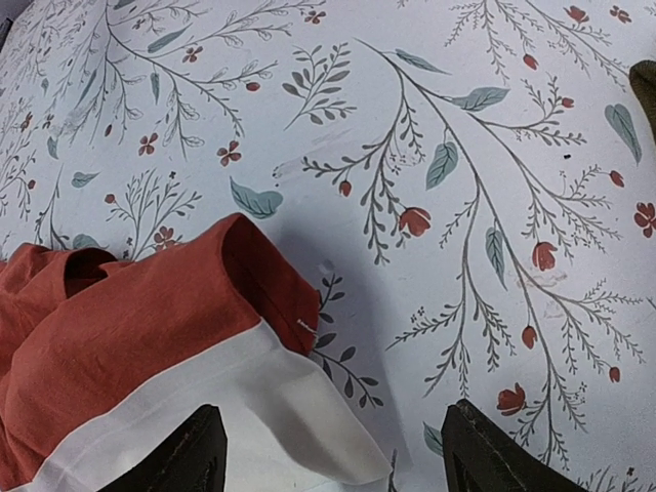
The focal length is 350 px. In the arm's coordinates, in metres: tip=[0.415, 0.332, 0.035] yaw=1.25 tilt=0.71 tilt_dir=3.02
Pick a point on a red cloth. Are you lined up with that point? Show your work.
Red cloth: pixel (92, 323)
Where the gripper would land if lowered vertically: (340, 413)
Error right in the image ≈ -0.075 m
Error up in the image ≈ 0.028 m
Image right, in the arm's axes = (cos(yaw), sin(yaw)) = (cos(1.25), sin(1.25)) = (0.315, 0.949)
Image up, in the arm's axes = (-sin(yaw), cos(yaw)) = (-0.949, 0.315)
Move = error right × image right + error up × image up = -0.075 × (0.315, 0.949) + 0.028 × (-0.949, 0.315) = (-0.050, -0.062) m
Goal = tip + move = (0.415, 0.332) + (-0.050, -0.062) = (0.365, 0.270) m
Length of the move = √((-0.050)² + (-0.062)²) = 0.080 m
Lined up (within 0.02 m)? 0.080 ≥ 0.02, so no
